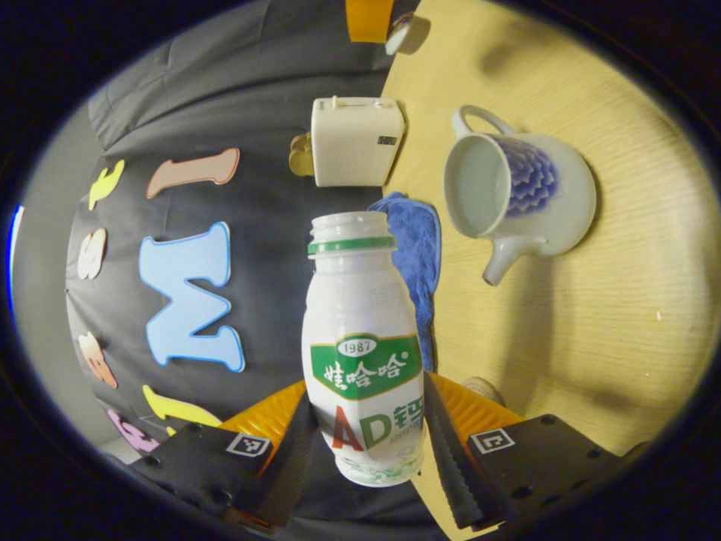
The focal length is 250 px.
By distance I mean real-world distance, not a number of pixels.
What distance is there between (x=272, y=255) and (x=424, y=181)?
0.348m

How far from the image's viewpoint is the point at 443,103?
0.224m

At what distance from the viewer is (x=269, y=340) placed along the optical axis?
450mm

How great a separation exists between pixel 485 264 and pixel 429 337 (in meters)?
0.165

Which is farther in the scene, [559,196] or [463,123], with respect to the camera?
[463,123]

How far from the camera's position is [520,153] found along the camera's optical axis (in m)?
0.077

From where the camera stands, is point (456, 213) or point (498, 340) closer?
point (456, 213)

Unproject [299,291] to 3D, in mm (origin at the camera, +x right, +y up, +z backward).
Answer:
(-127, -50, -481)

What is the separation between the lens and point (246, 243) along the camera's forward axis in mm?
484

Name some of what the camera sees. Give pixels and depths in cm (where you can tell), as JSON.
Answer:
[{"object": "open white-and-blue ceramic teapot", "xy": [522, 197], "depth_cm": 7.9}, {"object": "worktop", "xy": [604, 330]}]

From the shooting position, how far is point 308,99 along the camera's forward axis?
0.586 meters

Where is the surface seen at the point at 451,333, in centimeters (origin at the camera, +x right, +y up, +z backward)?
(11.5, -9.2, -27.8)

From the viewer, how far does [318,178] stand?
483 mm

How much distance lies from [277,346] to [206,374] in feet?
0.668

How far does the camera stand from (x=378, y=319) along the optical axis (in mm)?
93

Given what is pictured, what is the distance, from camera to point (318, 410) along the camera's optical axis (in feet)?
0.319

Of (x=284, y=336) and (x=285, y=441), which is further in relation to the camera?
(x=284, y=336)

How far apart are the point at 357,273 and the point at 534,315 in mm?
150
